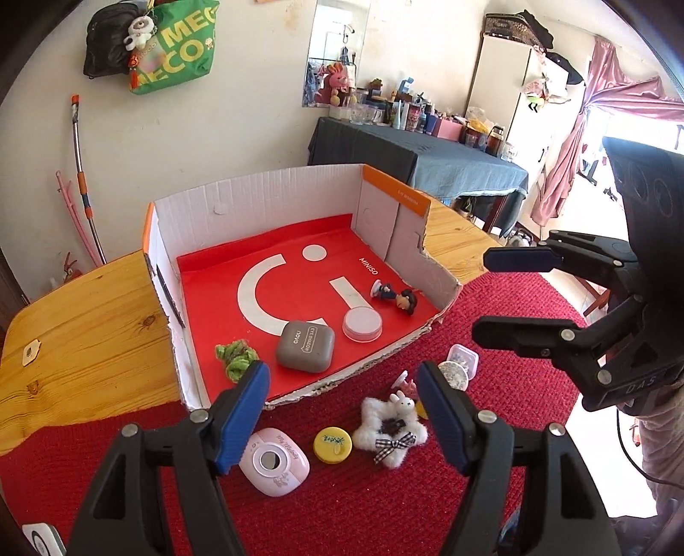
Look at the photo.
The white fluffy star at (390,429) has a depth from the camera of 193 mm.
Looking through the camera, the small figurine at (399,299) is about 283 mm away.
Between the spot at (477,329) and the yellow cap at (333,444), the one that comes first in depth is the spot at (477,329).
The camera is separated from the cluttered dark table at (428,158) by 774 mm.
